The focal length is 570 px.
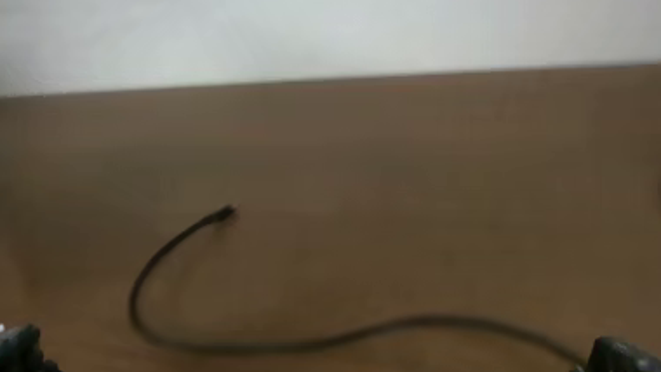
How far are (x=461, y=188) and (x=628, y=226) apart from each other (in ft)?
0.373

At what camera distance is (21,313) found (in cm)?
38.1

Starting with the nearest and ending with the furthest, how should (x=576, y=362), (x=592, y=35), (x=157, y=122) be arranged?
(x=576, y=362), (x=592, y=35), (x=157, y=122)

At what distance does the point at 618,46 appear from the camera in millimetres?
557

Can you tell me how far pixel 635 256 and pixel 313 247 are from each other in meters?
0.201

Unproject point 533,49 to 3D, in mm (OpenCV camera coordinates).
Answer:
(208, -141, 577)

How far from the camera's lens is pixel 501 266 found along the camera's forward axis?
0.353 meters

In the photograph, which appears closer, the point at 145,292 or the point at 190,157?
the point at 145,292

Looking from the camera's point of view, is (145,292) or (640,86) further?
(640,86)

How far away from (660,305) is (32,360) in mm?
318

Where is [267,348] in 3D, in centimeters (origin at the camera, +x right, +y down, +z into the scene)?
(-3.6, 9.2, 32.7)

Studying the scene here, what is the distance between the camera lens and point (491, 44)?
0.584m

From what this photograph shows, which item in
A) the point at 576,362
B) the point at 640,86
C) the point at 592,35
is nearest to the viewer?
the point at 576,362

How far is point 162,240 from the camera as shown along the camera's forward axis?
0.428 meters

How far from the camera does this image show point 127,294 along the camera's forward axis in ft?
1.253

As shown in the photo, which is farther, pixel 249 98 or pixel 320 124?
pixel 249 98

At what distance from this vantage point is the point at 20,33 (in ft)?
2.313

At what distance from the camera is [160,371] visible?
323 mm

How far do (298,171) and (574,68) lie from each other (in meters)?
0.307

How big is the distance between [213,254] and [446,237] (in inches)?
6.43

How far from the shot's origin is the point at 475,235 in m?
0.381

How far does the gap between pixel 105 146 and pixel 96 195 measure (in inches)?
4.02

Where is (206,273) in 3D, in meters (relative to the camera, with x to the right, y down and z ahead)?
(-0.085, 0.060, 0.389)
